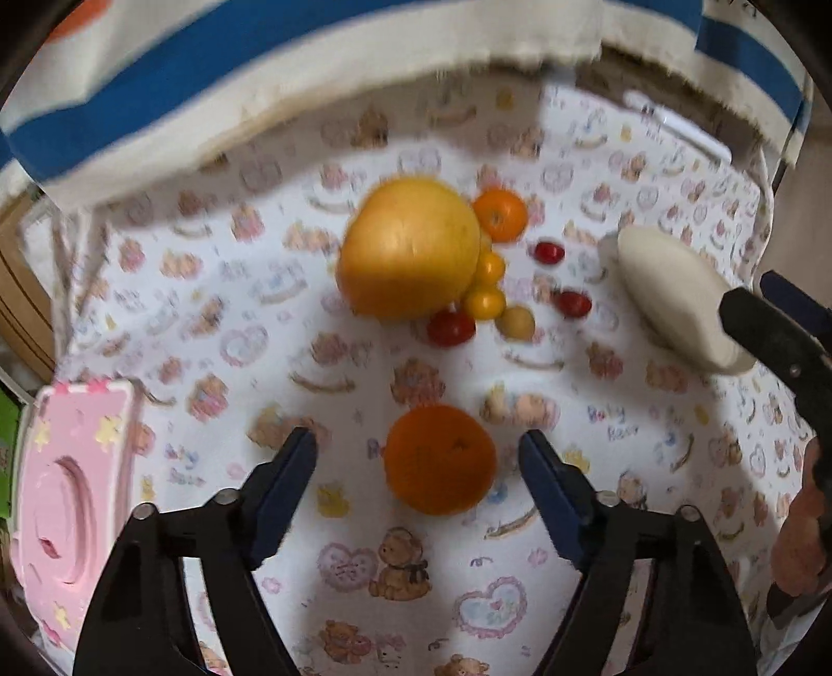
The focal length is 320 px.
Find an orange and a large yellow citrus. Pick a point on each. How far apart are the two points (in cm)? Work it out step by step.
Orange: at (440, 458), depth ~ 11.9 cm
Large yellow citrus: at (408, 247), depth ~ 14.8 cm
Offset in the image plane ~ 9.2 cm
Depth offset = 14.8 - 11.9 = 2.9 cm
Total distance = sqrt(offset in the image plane**2 + depth offset**2) = sqrt(9.2**2 + 2.9**2) = 9.6 cm
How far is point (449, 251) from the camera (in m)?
0.155
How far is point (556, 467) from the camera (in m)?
0.082
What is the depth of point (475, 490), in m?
0.120
